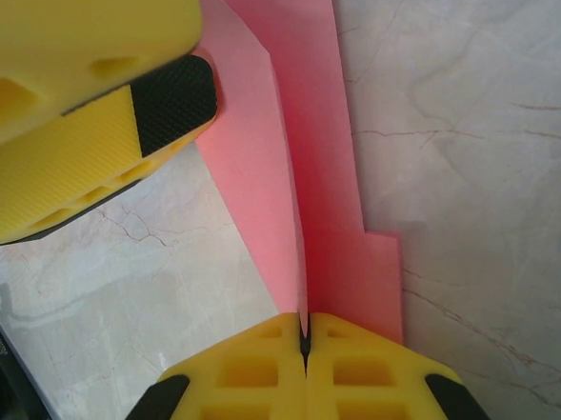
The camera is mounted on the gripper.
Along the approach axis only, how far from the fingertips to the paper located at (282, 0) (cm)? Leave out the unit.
3.6
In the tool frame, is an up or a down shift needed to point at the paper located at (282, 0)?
up
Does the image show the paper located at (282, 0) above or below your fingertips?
Above
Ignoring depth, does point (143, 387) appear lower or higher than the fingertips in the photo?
Lower
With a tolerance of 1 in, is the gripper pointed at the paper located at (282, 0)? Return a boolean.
False
